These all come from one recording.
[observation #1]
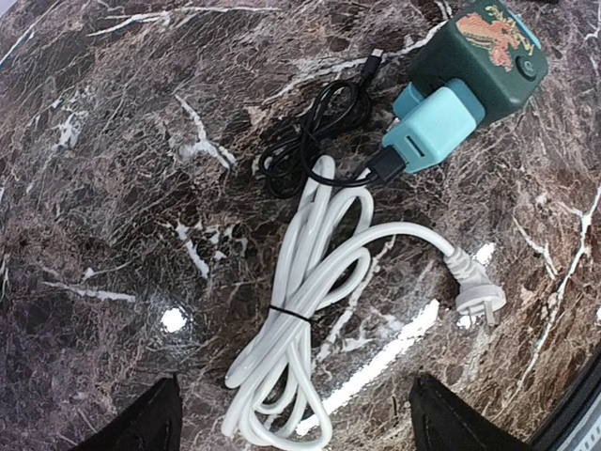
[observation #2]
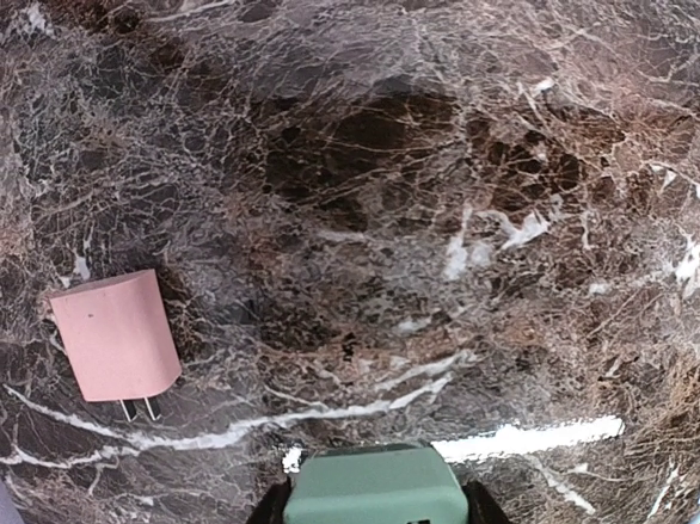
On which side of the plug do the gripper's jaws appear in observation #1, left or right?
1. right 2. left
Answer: 2. left
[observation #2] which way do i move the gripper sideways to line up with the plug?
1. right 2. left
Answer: 2. left
